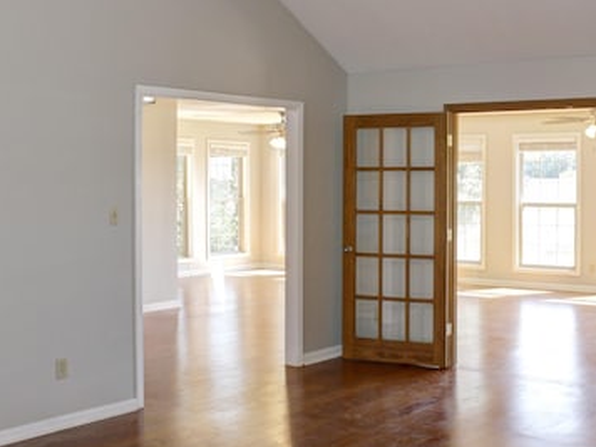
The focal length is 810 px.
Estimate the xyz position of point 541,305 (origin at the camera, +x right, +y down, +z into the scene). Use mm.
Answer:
(2866, 967, 9427)

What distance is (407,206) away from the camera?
6583 millimetres

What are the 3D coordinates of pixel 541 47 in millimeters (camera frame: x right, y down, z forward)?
(1786, -1288, 5782)

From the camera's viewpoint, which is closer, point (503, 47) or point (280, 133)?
point (503, 47)

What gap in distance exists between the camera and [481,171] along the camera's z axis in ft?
37.2

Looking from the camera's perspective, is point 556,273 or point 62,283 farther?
point 556,273

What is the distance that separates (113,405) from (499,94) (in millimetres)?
3558

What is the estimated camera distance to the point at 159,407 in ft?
17.6

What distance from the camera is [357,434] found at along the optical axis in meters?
4.74

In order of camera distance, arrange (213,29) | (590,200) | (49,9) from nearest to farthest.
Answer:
(49,9), (213,29), (590,200)

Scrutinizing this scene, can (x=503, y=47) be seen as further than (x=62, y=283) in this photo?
Yes

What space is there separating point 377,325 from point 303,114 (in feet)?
6.01

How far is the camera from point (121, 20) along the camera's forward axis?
201 inches

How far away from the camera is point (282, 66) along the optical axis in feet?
20.5

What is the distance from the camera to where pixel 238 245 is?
13.5 metres

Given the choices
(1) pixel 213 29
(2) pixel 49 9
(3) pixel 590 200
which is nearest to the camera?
(2) pixel 49 9

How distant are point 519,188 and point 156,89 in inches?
277

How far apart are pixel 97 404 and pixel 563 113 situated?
304 inches

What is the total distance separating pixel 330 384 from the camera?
5.89 m

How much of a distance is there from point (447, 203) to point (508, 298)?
401 cm

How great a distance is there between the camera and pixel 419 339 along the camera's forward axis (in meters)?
6.56

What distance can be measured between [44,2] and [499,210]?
784 centimetres

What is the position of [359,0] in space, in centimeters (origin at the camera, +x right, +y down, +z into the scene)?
(45, -166, 594)
